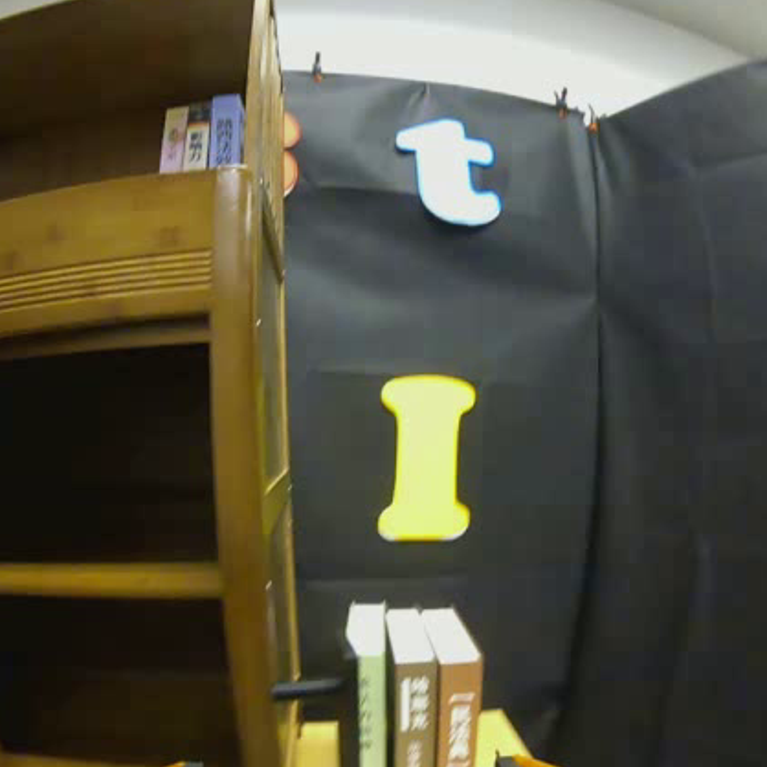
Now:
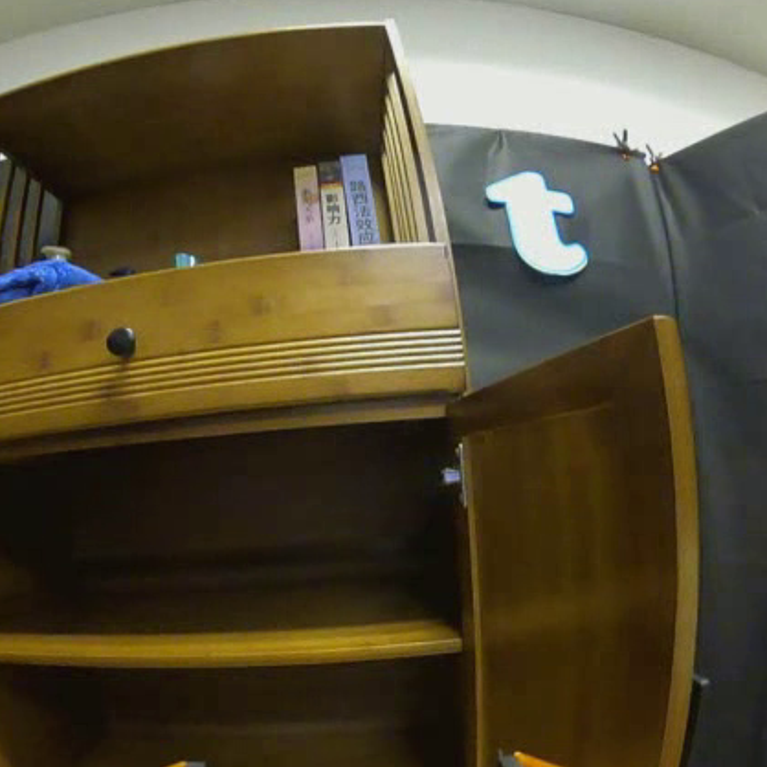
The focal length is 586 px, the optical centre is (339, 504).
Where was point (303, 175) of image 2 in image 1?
[174, 115]
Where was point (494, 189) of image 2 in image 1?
[405, 136]
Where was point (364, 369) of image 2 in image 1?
[140, 291]
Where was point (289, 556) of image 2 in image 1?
[137, 500]
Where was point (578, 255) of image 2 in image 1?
[490, 206]
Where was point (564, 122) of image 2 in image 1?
[503, 79]
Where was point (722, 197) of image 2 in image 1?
[658, 155]
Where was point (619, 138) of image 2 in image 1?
[558, 96]
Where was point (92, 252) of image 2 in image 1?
out of view
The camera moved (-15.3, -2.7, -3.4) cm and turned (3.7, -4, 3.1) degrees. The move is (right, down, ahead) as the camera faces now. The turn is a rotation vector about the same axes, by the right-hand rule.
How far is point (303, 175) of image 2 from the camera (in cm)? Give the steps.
In image 1: (174, 115)
Lens distortion: too large to triangulate
Depth ~ 67.6 cm
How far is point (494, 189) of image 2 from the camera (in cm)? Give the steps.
In image 1: (405, 136)
Lens distortion: too large to triangulate
Depth ~ 100.0 cm
